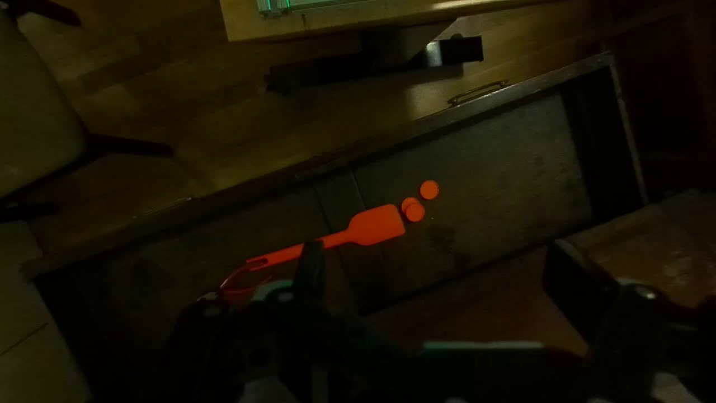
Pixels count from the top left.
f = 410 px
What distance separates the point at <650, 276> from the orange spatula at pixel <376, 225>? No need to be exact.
About 15 inches, straight-line.
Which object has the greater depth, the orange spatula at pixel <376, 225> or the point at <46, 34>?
The more distant is the point at <46, 34>.
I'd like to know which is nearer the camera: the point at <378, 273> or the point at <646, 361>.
The point at <646, 361> is nearer the lens.
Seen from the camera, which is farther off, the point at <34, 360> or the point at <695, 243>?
My answer is the point at <34, 360>.
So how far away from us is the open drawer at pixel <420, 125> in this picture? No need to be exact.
The camera is 24 inches from the open drawer at pixel <420, 125>.
